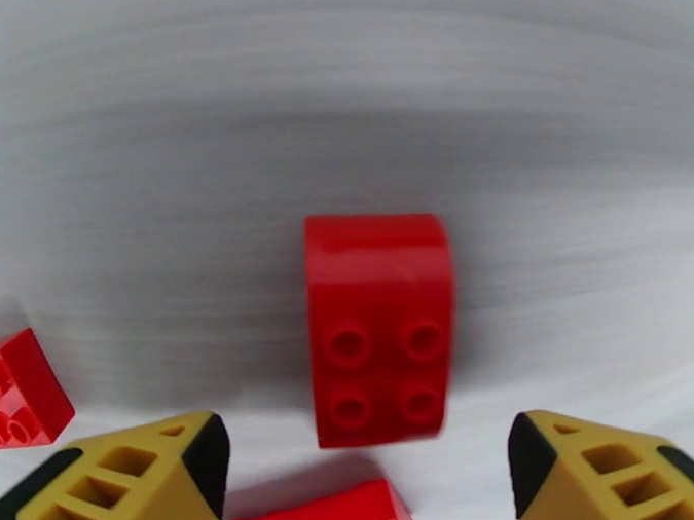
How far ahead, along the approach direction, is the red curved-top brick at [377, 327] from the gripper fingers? ~0.4 in
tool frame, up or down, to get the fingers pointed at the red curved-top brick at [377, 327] Up
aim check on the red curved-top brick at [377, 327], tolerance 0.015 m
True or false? False
